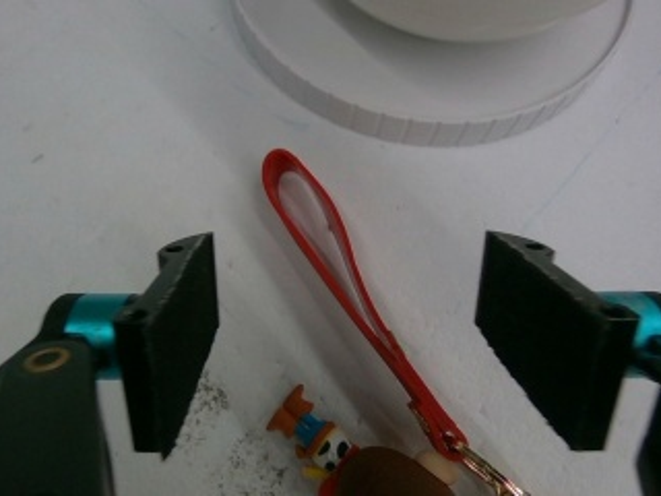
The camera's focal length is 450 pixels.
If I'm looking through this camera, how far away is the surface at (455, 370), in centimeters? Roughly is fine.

15

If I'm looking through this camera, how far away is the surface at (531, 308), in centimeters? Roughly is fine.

9

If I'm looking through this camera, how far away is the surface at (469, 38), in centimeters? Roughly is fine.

15

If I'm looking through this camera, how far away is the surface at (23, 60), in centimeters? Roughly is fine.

17

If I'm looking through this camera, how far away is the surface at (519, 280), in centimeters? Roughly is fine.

9

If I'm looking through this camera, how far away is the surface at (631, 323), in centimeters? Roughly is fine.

7

